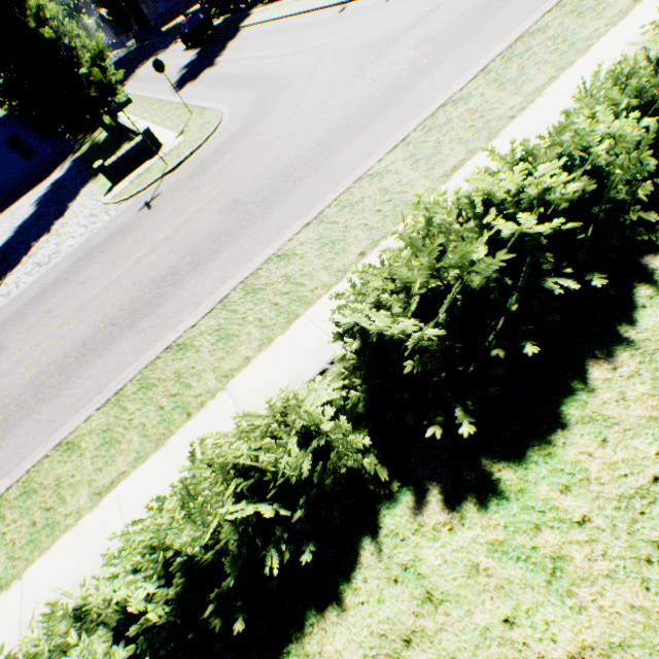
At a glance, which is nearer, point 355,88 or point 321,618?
point 321,618

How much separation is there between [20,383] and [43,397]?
59.7 inches

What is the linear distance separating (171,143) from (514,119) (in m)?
14.2

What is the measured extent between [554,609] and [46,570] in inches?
254

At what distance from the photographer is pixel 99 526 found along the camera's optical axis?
4875 mm

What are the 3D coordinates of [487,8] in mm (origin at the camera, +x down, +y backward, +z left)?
(-9445, -9703, -4654)

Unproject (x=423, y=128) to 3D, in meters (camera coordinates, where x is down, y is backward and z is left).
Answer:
(-4.48, -7.33, -2.10)

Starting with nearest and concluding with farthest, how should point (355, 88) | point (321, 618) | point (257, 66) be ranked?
point (321, 618) < point (355, 88) < point (257, 66)

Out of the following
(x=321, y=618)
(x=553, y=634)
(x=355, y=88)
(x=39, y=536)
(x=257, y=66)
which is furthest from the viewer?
(x=257, y=66)

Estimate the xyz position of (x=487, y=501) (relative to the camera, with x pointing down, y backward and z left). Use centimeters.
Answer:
(173, -330, -159)

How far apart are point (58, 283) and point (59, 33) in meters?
16.4

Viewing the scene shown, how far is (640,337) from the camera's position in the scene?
3.57m

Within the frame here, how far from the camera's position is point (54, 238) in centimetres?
1411

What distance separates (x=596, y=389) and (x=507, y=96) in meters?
6.39

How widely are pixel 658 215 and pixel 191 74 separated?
28.3 m

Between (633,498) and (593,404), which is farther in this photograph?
(593,404)

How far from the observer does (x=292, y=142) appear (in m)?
9.89

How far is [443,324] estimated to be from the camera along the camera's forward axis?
11.2 ft

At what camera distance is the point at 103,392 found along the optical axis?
682cm

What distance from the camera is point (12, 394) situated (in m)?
8.20

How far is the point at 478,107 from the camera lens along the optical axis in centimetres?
694

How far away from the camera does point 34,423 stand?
7.17 metres
